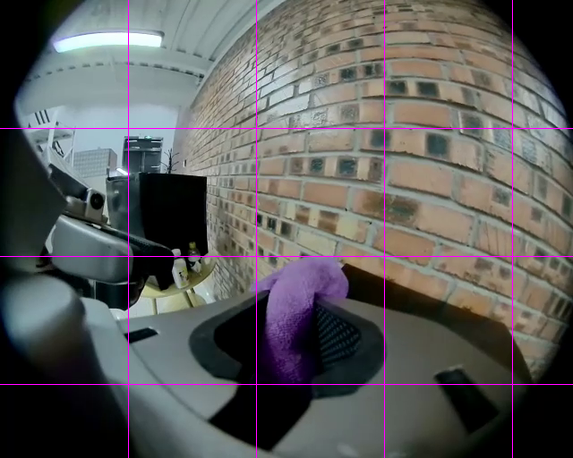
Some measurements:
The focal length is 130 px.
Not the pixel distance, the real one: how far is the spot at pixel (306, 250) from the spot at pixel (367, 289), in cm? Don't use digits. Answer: eighteen centimetres
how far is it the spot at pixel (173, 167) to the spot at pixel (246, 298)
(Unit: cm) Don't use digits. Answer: three hundred twenty centimetres
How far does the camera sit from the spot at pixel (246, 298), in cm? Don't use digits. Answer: nine centimetres
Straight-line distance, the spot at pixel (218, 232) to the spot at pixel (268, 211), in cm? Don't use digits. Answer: fifty-three centimetres
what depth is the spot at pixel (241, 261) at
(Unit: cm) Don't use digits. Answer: sixty-two centimetres
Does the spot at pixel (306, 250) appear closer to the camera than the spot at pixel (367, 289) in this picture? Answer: no
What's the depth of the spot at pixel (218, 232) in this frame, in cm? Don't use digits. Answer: eighty centimetres
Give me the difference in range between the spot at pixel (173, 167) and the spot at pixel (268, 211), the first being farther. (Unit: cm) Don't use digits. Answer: one hundred sixty-two centimetres
